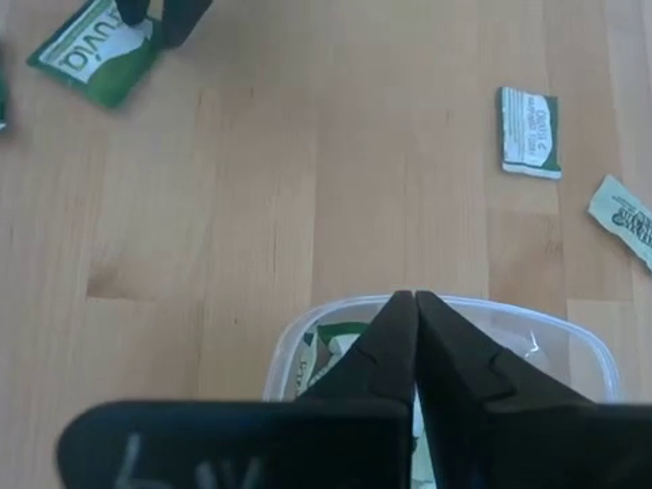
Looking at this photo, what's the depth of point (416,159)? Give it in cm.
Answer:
23.4 cm
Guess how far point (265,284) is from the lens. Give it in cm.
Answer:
20.8 cm
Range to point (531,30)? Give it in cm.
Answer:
26.5 cm
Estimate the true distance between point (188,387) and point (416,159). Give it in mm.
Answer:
157 mm
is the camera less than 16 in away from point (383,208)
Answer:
yes
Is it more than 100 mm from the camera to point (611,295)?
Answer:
yes
